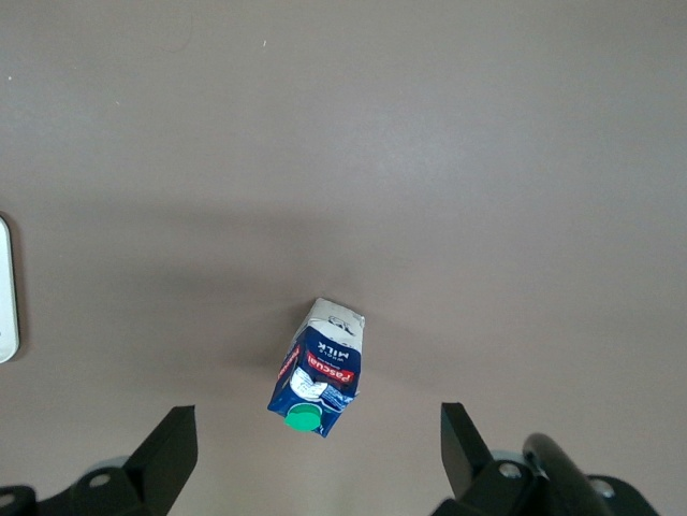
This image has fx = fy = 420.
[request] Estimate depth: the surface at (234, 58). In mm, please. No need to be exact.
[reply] roughly 523 mm
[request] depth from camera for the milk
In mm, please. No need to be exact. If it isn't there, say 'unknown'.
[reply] roughly 418 mm
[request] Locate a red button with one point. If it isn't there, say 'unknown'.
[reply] unknown
